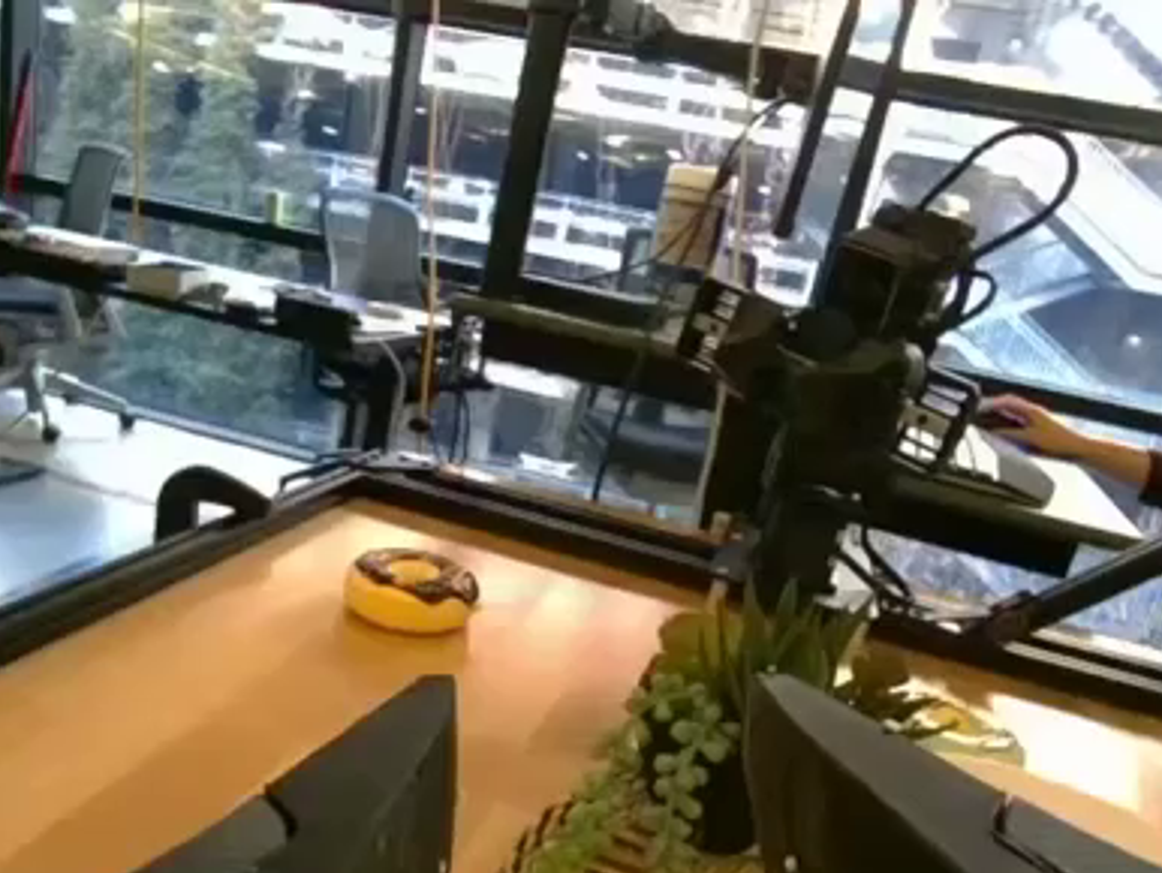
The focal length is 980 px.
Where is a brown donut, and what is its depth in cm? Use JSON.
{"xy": [413, 588], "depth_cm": 59.7}
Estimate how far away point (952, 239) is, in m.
0.580
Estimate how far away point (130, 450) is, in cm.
394.0
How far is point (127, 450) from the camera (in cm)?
393.1
